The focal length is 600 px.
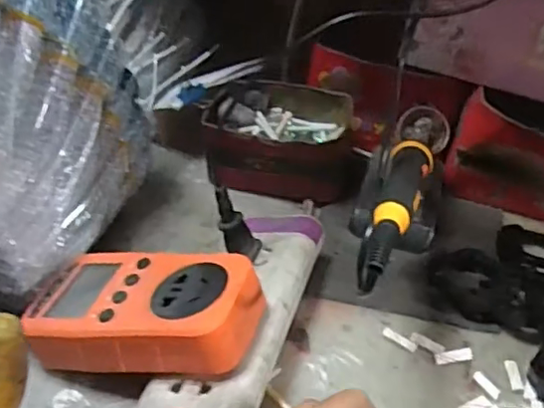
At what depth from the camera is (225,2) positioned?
60.5 centimetres

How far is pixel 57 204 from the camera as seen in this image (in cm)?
36.9

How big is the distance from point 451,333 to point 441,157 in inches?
7.01

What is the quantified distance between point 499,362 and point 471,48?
0.230 m

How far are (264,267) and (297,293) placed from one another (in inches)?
1.02

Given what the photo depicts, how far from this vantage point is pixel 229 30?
2.026ft

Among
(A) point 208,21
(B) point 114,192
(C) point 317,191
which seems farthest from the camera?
(A) point 208,21

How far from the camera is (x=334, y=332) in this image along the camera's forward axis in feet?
1.258

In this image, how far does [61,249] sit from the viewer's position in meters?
0.381

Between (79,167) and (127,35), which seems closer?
(79,167)

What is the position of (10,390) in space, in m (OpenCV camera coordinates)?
(-0.088, 0.063, 0.207)

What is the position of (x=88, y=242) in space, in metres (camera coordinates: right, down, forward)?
(-0.122, 0.025, 0.405)

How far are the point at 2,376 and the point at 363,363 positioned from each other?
8.75 inches

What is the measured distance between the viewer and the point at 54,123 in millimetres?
359

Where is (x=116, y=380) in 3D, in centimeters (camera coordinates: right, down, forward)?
(-8.8, 10.0, 34.5)

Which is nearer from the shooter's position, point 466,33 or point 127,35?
point 466,33

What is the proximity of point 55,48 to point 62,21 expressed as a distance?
0.017m

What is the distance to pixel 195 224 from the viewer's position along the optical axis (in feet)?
1.511

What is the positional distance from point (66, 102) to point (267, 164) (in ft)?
0.515

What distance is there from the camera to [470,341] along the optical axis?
1.248 ft

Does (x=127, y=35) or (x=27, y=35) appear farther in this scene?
(x=127, y=35)

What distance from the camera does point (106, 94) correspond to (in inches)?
15.63

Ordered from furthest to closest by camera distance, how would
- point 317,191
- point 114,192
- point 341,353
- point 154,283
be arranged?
1. point 317,191
2. point 114,192
3. point 341,353
4. point 154,283
